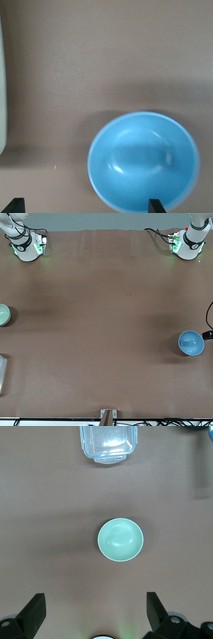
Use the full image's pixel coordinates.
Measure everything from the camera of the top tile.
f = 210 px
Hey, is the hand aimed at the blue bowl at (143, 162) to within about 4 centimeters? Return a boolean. false
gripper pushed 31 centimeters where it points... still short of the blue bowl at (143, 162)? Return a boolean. false
